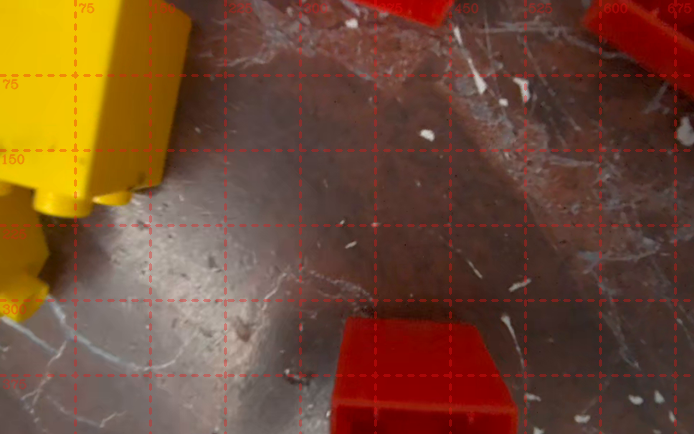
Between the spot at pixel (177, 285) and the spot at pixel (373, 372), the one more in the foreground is the spot at pixel (373, 372).
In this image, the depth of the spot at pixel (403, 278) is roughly 4.8 inches.
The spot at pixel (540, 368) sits 4.8 inches from the camera.
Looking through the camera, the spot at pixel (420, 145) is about 4.6 inches away.
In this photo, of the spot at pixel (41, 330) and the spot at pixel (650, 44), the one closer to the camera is the spot at pixel (650, 44).
